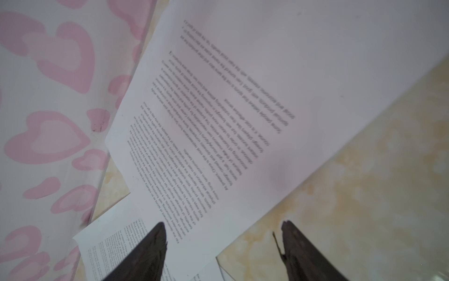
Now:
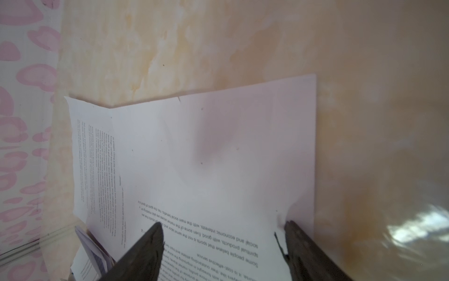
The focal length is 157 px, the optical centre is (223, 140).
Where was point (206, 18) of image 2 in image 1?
[391, 184]
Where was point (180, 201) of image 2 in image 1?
out of view
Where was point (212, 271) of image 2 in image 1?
out of view
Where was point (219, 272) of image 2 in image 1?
out of view
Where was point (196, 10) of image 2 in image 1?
[368, 172]
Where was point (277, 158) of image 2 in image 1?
out of view
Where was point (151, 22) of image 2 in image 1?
[279, 171]
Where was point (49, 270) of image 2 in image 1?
out of view
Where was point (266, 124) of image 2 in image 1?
out of view
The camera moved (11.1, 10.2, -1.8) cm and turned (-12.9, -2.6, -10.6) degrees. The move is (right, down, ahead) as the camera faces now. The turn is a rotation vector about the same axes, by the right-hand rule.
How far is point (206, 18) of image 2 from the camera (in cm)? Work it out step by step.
Match in image 1: (391, 184)
Lens distortion: small, but non-square pixels can throw off triangulation
Depth ~ 11.0 cm
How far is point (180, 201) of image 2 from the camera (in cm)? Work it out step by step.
Match in image 1: out of view, so can't triangulate
Depth ~ 14.8 cm
